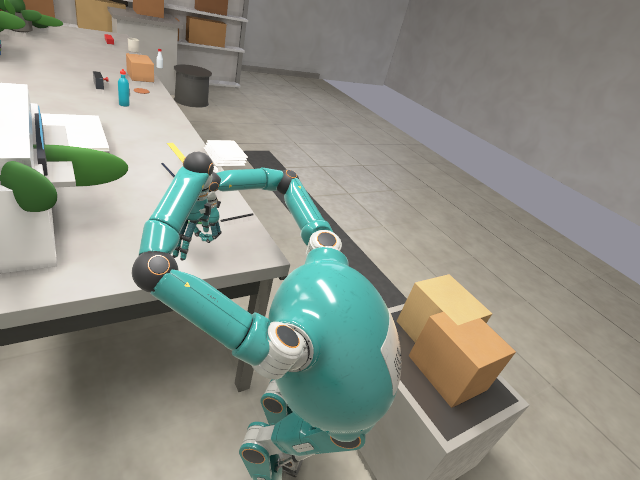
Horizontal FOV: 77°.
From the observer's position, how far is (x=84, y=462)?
1596mm

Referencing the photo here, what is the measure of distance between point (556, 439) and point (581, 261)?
2451 millimetres

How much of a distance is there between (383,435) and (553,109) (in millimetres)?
6102

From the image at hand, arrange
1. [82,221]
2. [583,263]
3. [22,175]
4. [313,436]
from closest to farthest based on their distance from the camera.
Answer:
[22,175] < [313,436] < [82,221] < [583,263]

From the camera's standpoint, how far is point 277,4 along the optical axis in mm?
6810

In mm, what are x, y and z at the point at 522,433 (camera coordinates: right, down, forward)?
(1104, 1055, 2190)

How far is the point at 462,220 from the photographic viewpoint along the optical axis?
13.796 feet

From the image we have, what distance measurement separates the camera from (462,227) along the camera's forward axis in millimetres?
4071

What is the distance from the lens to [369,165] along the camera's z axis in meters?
4.864

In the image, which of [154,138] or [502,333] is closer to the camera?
[154,138]

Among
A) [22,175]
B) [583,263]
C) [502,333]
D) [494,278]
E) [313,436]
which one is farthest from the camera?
[583,263]

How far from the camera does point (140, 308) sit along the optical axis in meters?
1.376

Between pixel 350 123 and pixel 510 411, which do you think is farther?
pixel 350 123

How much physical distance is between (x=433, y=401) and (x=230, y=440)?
91.7cm

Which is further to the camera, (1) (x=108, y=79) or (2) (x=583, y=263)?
(2) (x=583, y=263)

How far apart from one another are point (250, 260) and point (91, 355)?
43.35 inches

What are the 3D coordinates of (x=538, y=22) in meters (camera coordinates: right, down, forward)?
(3.302, -3.286, 6.068)

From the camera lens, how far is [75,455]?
160.9 centimetres

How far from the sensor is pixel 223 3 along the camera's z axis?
534.6cm

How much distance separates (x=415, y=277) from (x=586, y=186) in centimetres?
418.2

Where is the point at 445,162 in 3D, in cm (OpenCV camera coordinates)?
(175.1, -108.2, 560.5)

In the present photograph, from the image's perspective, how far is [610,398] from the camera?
2.564 m

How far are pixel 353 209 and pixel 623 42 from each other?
4.481 meters
